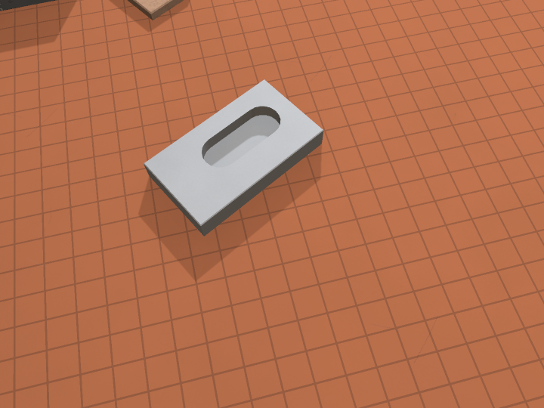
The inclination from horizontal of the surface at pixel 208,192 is 0 deg.
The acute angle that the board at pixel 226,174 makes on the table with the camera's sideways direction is 42 deg.
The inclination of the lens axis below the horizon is 63 deg.
